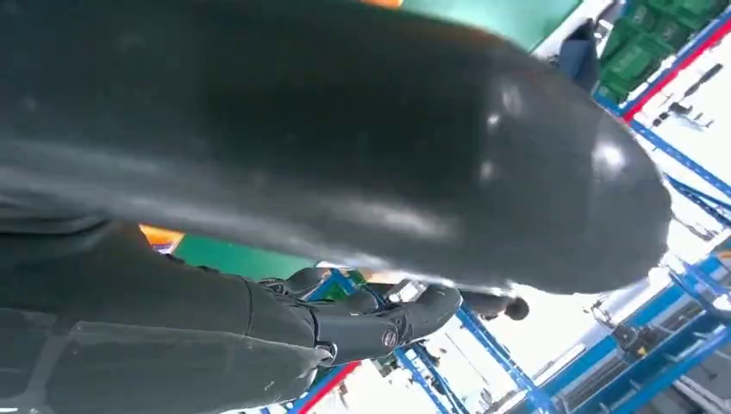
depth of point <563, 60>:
36.0in
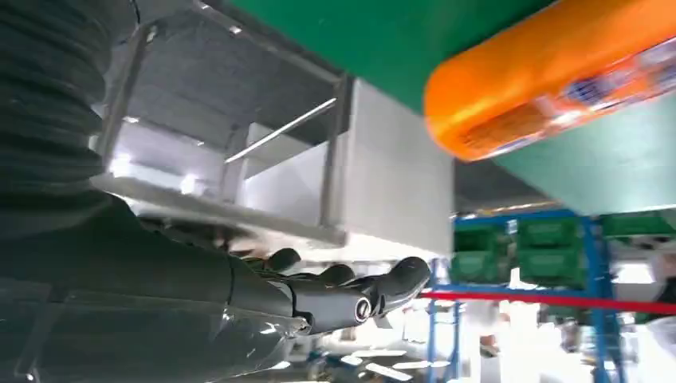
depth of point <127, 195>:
29.8in
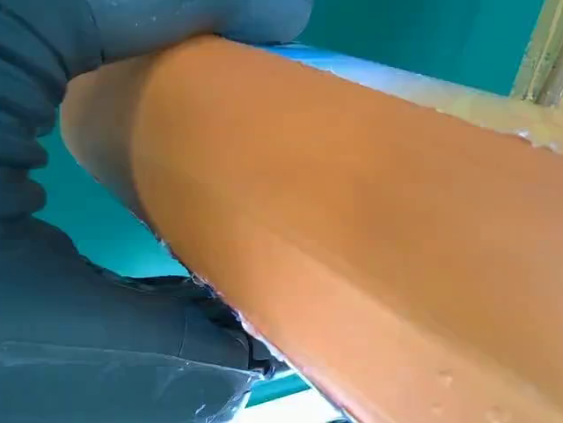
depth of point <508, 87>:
10.5in
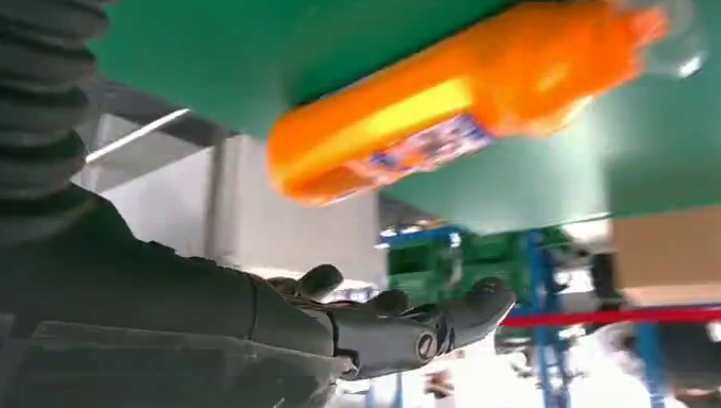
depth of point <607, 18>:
8.5in
